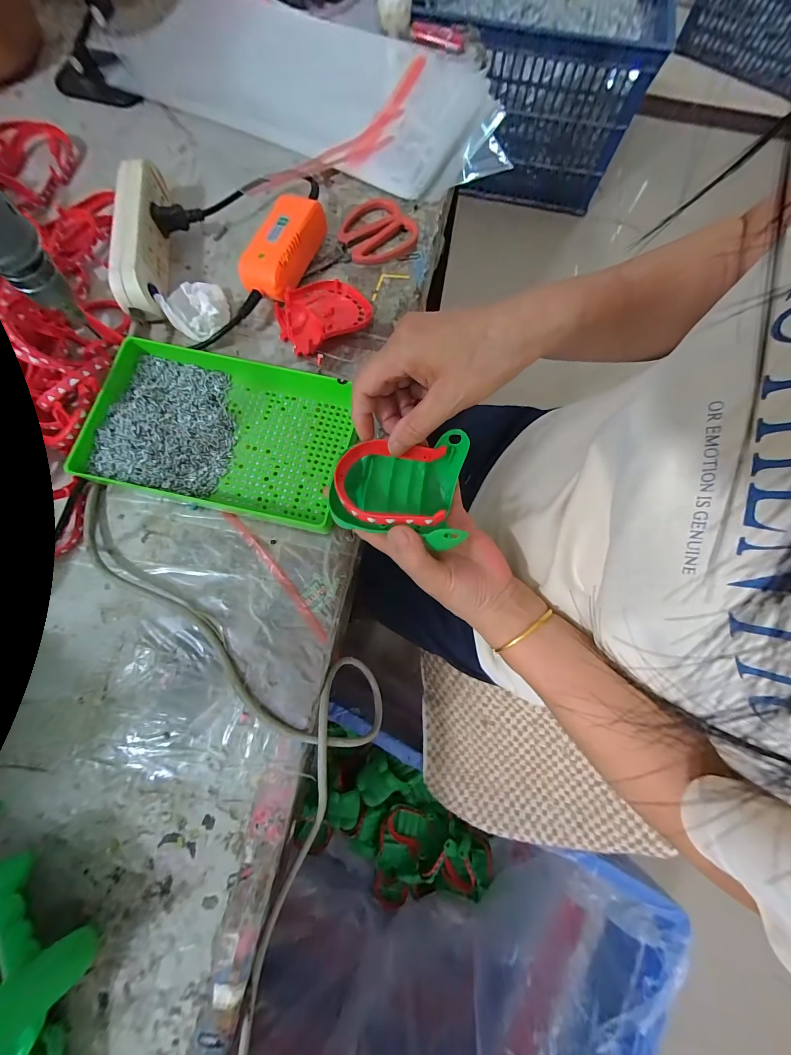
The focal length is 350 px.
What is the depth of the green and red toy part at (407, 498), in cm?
26.2
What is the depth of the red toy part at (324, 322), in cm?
38.1
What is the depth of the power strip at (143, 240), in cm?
37.6
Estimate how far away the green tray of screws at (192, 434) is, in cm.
33.9
